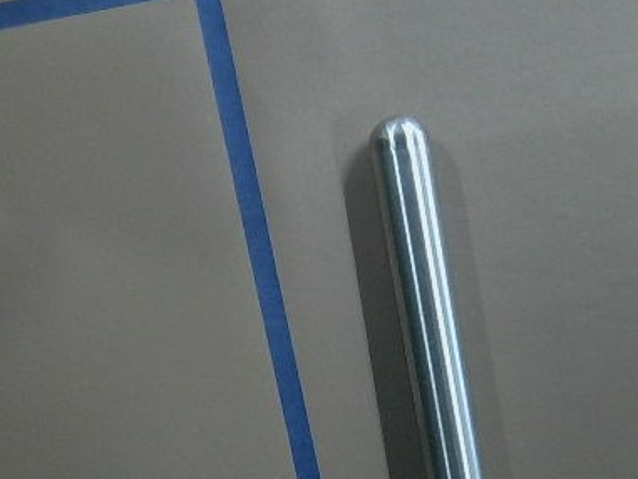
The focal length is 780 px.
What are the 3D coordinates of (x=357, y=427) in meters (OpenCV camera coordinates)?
(0.016, 0.080, 0.327)

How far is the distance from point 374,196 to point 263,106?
0.188 ft

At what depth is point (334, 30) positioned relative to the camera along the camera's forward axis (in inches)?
12.40

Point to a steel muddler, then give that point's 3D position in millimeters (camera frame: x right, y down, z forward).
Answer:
(441,387), at (49, 59, 308)

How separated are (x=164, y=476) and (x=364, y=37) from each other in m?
0.20

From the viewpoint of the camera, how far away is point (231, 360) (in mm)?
323

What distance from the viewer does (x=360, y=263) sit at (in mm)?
322

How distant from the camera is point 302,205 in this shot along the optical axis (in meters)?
0.32

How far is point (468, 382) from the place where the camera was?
0.31 meters

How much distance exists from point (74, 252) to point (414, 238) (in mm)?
137

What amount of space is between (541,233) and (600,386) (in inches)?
2.80

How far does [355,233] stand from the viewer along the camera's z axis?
321 mm

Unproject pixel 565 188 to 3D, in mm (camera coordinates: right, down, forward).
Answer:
(102, -21, 321)

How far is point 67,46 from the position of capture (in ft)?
1.03

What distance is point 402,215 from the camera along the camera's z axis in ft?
1.00
